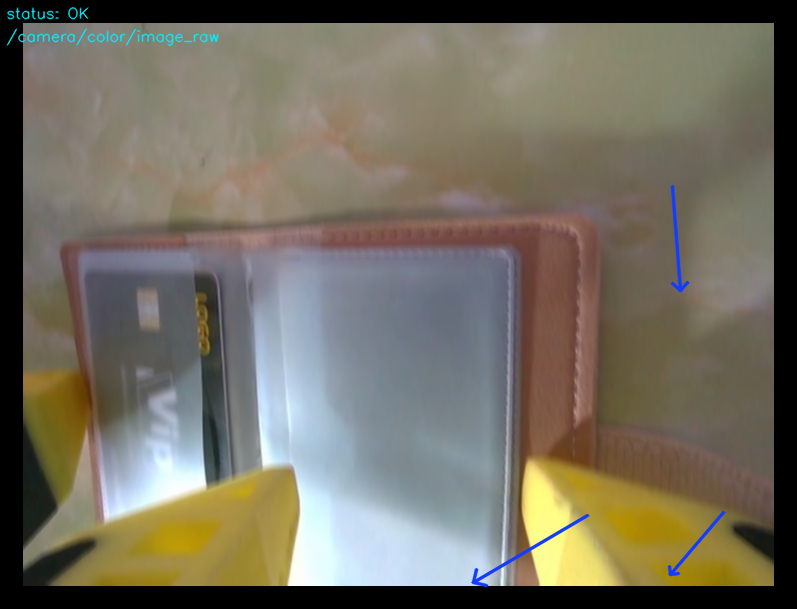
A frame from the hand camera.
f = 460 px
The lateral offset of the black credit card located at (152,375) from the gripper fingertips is 7 cm left.
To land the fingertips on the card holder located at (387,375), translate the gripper 1 cm left, 1 cm up and 2 cm forward.
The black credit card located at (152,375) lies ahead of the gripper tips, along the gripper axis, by 4 cm.
